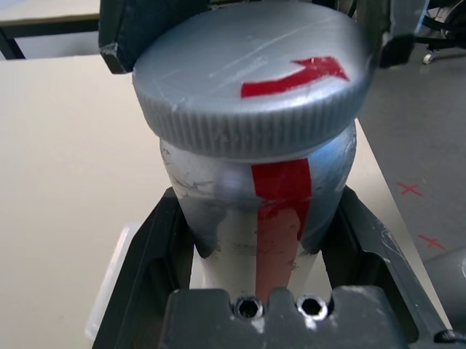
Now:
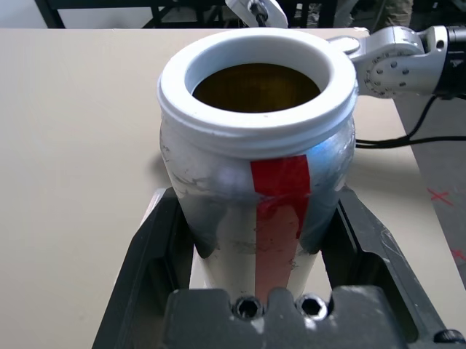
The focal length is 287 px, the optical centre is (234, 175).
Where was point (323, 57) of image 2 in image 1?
moved
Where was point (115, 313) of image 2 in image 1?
on the gripper
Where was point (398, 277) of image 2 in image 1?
on the gripper
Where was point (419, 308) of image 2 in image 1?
on the gripper
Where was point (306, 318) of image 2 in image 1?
on the gripper
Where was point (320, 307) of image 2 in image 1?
on the gripper
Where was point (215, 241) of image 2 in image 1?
on the gripper
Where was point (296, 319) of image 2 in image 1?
on the gripper
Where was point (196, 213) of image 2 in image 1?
on the gripper
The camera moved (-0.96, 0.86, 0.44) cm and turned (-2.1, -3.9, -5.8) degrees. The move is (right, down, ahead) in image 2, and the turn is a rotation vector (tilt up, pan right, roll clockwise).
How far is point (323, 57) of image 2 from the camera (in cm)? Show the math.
Match in image 1: it moved, so can't triangulate
Estimated depth ~ 8.2 cm
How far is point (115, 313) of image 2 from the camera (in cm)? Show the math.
Match in image 1: it moves with the camera, so can't triangulate
Estimated depth ~ 7.3 cm
